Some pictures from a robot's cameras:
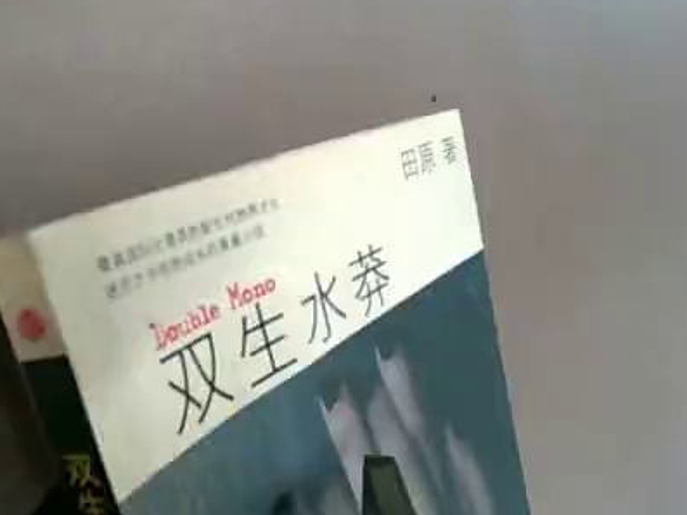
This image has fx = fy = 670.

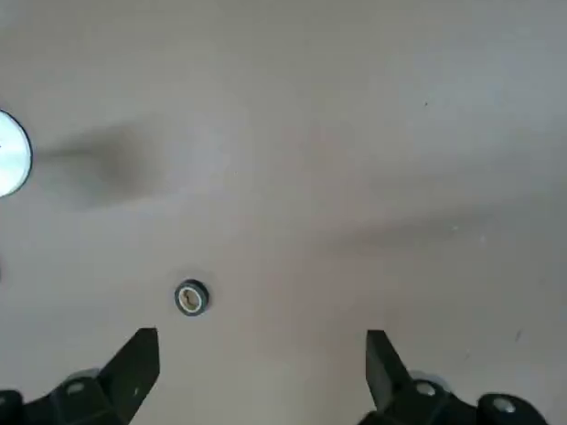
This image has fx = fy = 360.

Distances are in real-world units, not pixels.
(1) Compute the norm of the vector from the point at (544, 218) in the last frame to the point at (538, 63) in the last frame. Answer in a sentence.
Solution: The 3D distance between the point at (544, 218) in the last frame and the point at (538, 63) in the last frame comes to 8.9 in.
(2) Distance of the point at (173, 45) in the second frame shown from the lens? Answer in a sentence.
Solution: Measured from the camera, the point at (173, 45) in the second frame shown is 20.5 in away.
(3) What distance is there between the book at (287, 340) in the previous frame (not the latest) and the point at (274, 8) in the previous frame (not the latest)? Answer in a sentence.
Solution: The point at (274, 8) in the previous frame (not the latest) lies at a distance from the book at (287, 340) in the previous frame (not the latest) of about 4.0 in.
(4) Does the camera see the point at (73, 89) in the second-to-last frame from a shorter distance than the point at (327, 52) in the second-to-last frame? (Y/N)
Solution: Y
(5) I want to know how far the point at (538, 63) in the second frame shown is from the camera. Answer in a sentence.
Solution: From where the picture was taken, the point at (538, 63) in the second frame shown is about 20.0 in away.
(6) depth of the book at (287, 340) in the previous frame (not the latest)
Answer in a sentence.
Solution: The book at (287, 340) in the previous frame (not the latest) sits 6.2 in from the camera.
